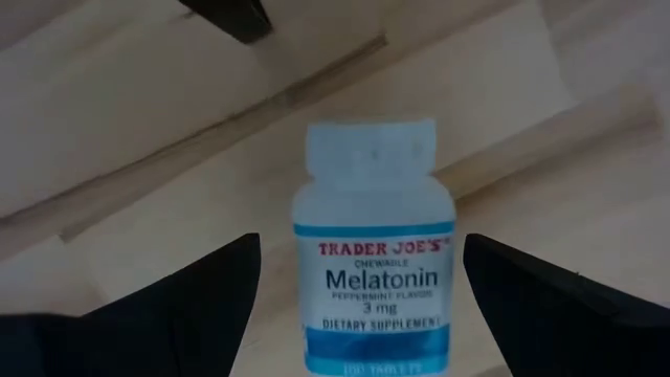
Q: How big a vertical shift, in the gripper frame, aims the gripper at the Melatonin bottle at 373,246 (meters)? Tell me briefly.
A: Offset is 0.010 m up.
